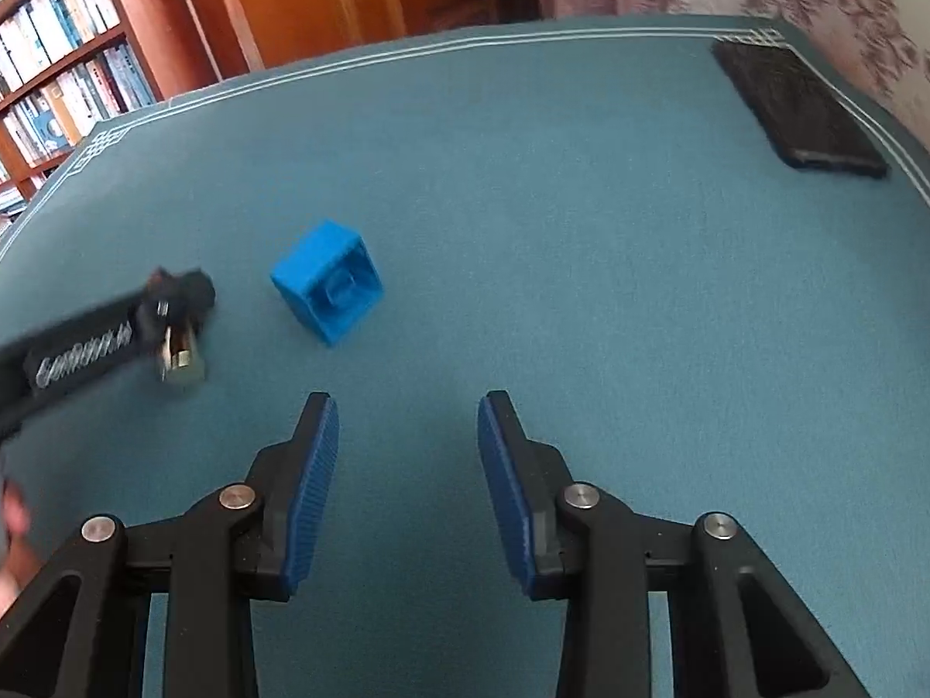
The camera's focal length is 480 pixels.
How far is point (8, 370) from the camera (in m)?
0.078
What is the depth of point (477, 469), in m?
0.131
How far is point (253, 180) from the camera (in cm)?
27.7
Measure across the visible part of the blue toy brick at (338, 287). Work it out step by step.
Physical size ≈ 3.6 cm
Edge pixels: (297, 245), (364, 313)
Size in pixels = √((364 - 297)² + (313 - 245)²) = 95 px
